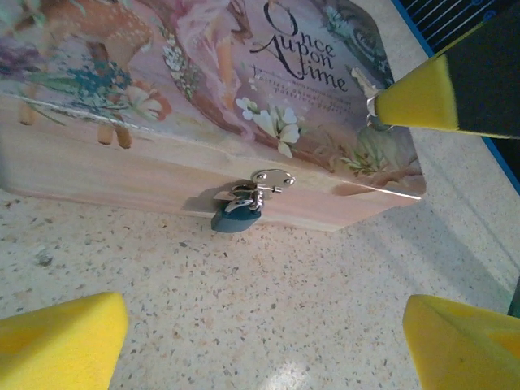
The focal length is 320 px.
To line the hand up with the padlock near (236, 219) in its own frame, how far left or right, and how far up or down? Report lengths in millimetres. You'd move 16 millimetres to the left and 22 millimetres down.
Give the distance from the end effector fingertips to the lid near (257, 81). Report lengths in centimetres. About 11.6 centimetres.
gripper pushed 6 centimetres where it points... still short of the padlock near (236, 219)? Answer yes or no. yes
